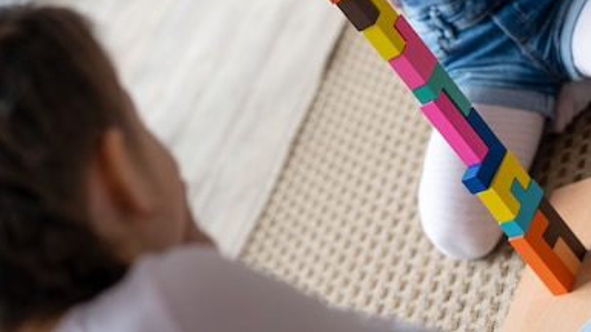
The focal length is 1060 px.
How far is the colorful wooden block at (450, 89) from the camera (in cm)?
88.6
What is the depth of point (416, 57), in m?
0.873
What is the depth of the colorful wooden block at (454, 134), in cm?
88.4
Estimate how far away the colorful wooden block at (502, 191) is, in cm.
89.9
